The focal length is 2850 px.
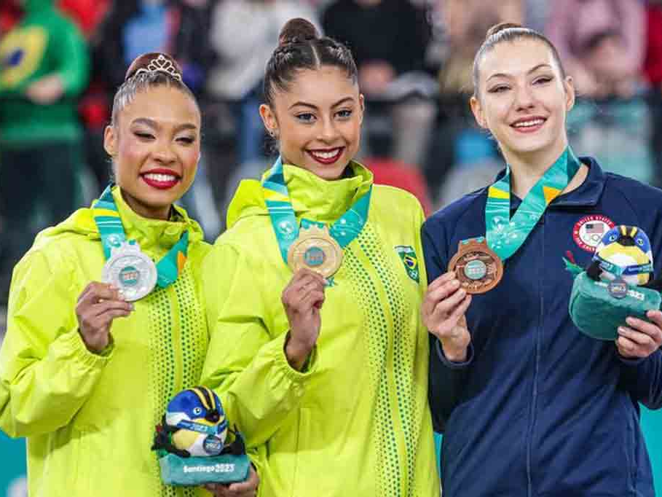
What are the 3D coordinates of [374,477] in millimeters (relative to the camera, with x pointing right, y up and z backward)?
(112, -587, -7301)

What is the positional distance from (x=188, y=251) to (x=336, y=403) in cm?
72

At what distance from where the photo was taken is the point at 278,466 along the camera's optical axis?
7.36 meters

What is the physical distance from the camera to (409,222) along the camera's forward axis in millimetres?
7946

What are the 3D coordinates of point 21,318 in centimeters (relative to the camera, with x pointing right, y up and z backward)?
(-79, -18, -730)

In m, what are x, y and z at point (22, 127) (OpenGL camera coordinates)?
(-1.54, 0.60, -14.20)

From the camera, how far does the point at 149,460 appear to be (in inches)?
290

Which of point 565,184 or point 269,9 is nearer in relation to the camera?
point 565,184

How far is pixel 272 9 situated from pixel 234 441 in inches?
342

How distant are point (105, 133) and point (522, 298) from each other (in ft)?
4.49

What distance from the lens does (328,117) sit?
7652 millimetres

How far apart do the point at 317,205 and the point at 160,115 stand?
1.63 ft

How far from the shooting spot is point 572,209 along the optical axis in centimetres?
745

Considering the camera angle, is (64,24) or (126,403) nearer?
(126,403)

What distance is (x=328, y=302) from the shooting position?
7438 millimetres

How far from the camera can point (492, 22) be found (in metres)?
14.9

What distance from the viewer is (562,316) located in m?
7.29

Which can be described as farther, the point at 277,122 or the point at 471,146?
the point at 471,146

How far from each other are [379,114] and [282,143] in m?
6.38

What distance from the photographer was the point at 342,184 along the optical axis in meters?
7.59

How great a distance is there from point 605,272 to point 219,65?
8.77 metres
